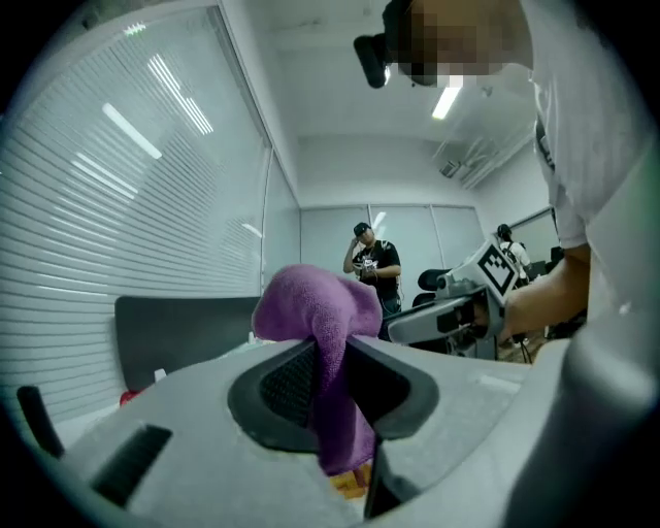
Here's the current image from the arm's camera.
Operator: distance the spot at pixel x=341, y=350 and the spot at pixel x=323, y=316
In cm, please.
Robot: 2.5 centimetres
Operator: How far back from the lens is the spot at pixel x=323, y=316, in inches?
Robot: 3.9 inches
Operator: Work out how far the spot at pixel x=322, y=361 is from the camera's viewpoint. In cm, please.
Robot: 8.8 centimetres
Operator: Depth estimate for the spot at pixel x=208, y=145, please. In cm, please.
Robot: 51.0 centimetres
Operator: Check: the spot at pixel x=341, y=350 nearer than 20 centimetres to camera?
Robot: yes
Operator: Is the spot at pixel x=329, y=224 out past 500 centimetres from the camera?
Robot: no
